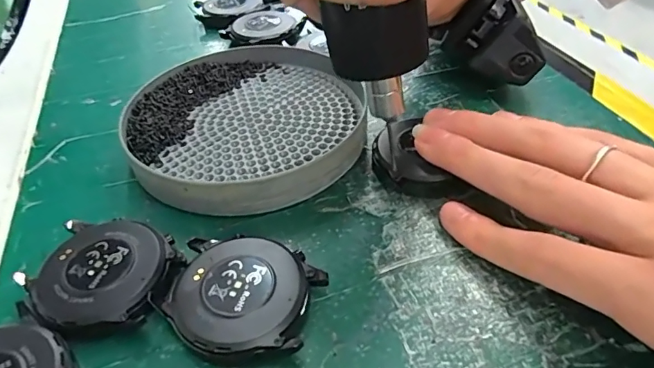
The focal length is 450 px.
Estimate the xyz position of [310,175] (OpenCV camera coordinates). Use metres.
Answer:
(-0.007, -0.003, 0.181)

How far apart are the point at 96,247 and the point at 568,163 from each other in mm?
169

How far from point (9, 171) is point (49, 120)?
1.65 inches

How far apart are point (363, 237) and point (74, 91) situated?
0.203 meters

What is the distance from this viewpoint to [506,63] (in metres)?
0.219

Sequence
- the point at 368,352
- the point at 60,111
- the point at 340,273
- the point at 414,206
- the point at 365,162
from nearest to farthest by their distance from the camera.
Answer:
1. the point at 368,352
2. the point at 340,273
3. the point at 414,206
4. the point at 365,162
5. the point at 60,111

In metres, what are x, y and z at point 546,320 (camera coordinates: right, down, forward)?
(0.070, 0.043, 0.145)

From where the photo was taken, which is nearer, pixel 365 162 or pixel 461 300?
pixel 461 300

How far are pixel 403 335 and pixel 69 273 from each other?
115mm

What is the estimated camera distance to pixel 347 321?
0.489 feet

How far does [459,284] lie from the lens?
157 mm

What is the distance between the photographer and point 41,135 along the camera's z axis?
0.777 feet

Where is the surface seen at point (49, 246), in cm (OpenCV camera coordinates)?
(-10.9, 2.4, 17.8)

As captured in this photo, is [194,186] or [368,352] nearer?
[368,352]

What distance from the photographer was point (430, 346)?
141 millimetres

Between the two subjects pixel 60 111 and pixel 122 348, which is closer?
pixel 122 348

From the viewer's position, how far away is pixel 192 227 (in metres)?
0.183

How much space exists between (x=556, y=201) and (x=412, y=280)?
54 mm

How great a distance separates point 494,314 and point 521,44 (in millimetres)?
131

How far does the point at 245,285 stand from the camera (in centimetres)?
14.8

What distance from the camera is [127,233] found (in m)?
0.168

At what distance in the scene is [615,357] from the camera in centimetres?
13.5

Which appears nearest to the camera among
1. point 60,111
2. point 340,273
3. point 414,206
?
point 340,273
